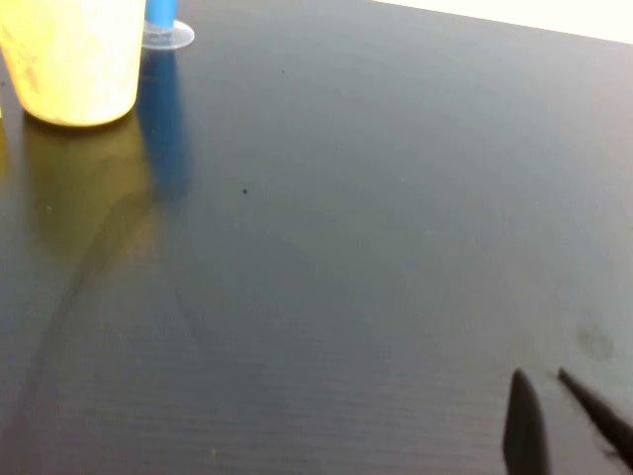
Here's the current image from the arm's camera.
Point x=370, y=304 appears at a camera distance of 25 cm.
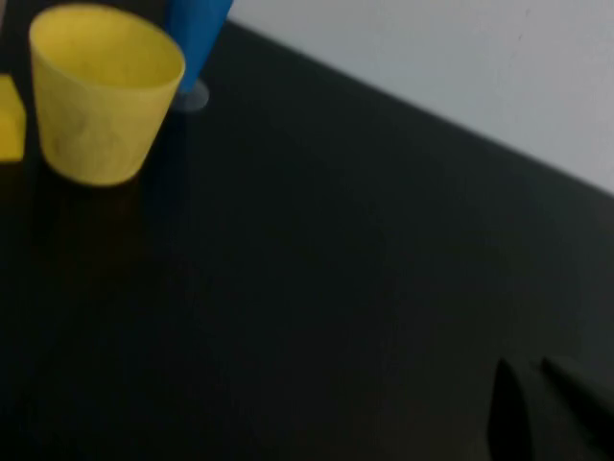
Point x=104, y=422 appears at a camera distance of 27 cm.
